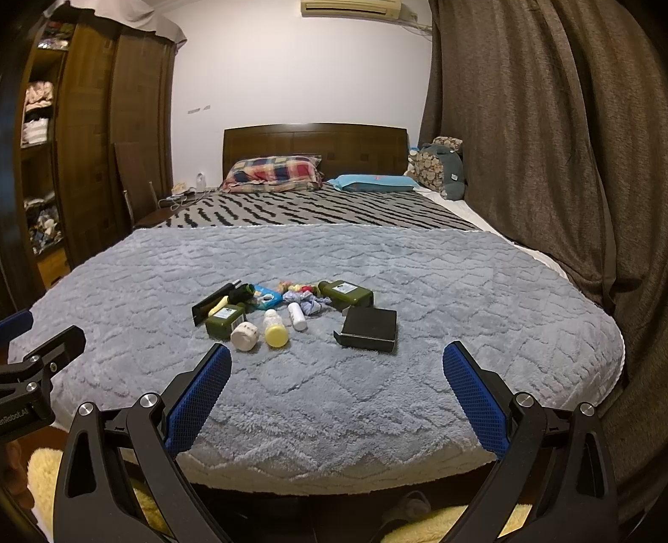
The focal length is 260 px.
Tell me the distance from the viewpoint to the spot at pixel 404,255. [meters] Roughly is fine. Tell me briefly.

Relative to the camera, the spot at pixel 404,255 sits at a depth of 0.65m.

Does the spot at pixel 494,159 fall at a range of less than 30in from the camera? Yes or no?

no

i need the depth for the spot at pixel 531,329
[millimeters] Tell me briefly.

In camera coordinates, the spot at pixel 531,329 has a depth of 357mm.

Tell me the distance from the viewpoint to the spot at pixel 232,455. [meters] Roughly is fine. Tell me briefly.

The depth of the spot at pixel 232,455 is 0.23m.

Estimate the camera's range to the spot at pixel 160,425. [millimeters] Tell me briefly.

The distance between the lens and the spot at pixel 160,425 is 57mm.

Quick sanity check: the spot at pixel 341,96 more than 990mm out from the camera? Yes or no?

yes

